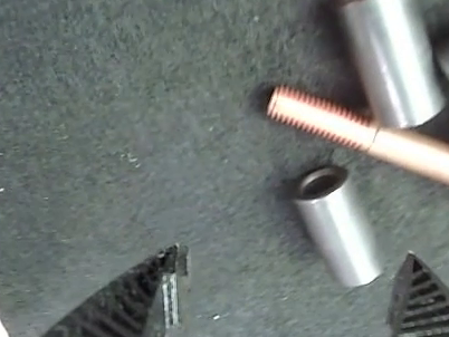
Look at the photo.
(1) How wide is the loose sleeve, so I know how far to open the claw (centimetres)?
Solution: 1.9 cm
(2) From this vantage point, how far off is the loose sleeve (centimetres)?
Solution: 16.6 cm
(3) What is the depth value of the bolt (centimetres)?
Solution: 15.0 cm
